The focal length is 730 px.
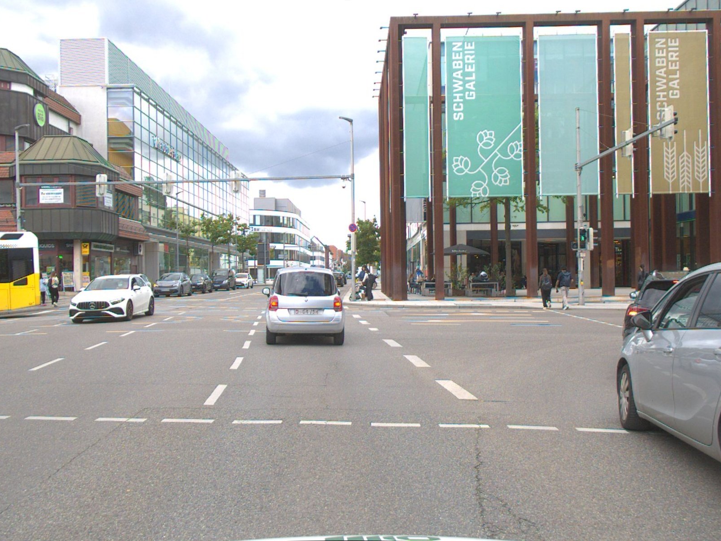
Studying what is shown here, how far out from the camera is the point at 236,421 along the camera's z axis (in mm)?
7318

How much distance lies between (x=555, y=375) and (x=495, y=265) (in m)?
38.4

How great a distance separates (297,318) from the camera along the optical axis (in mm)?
14466

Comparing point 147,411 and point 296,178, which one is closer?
point 147,411

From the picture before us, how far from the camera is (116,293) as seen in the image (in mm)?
23118

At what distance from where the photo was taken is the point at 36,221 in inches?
1650

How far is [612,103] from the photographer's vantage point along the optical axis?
34577 millimetres

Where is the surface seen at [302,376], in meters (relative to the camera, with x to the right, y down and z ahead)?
(-0.83, 1.45, 10.43)

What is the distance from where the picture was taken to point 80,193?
42.4 meters

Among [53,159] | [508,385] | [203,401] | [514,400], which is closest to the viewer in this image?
[203,401]

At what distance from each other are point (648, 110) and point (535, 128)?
644cm

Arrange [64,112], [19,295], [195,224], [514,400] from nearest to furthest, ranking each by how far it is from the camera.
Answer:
[514,400]
[19,295]
[64,112]
[195,224]

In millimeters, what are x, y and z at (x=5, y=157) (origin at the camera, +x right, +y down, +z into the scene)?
(-21468, -6525, 43492)

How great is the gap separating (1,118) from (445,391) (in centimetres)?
4744

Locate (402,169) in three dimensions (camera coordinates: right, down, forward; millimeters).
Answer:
(2103, -4844, 36539)

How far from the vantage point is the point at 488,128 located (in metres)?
34.6

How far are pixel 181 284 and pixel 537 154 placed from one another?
24.0 m

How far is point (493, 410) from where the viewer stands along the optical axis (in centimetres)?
809

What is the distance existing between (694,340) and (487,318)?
17584 mm

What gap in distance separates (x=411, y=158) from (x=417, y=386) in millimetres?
25842

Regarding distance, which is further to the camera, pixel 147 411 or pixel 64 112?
pixel 64 112

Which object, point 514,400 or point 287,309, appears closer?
point 514,400

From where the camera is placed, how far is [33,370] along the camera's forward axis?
10.9 metres
